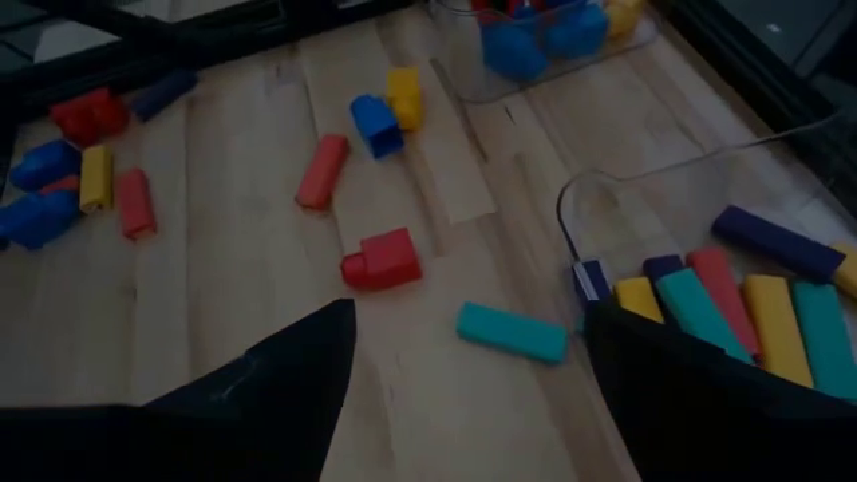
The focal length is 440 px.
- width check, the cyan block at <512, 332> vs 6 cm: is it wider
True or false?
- False
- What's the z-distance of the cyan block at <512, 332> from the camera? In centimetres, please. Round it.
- The camera is 31 cm from the cyan block at <512, 332>.
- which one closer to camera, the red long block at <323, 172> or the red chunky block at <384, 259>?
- It's the red chunky block.
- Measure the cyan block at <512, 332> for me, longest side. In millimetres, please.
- 78 mm, roughly.
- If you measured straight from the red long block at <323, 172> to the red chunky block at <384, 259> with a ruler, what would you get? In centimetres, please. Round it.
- Roughly 12 cm.
